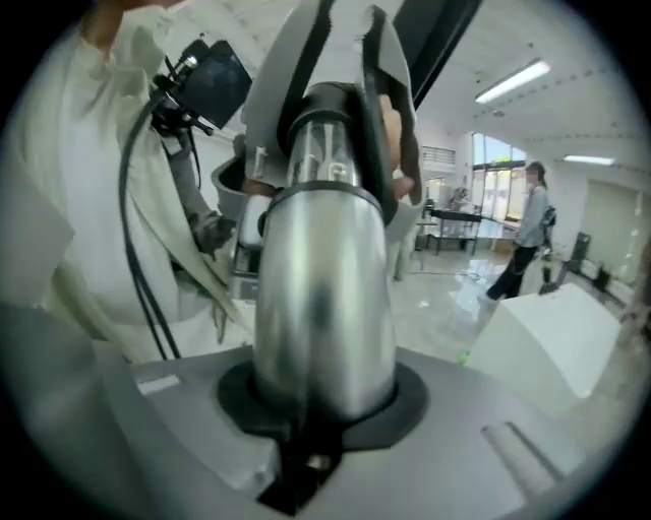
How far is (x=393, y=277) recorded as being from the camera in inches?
72.93

